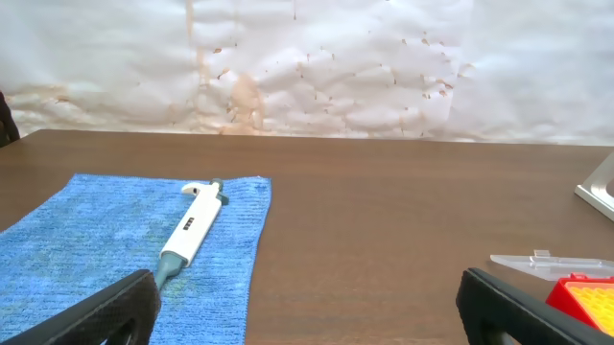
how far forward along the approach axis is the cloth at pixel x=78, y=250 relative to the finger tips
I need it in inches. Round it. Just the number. 7
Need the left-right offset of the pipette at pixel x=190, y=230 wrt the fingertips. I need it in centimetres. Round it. left 13
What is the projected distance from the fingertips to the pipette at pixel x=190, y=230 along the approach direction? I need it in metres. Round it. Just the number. 0.20
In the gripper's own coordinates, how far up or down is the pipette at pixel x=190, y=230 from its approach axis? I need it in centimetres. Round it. down 13
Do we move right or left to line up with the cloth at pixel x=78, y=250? left
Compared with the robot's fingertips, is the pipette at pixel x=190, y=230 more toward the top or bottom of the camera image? top
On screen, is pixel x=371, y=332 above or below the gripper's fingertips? below
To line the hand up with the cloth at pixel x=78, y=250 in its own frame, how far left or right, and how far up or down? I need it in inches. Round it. left 10, then down 6
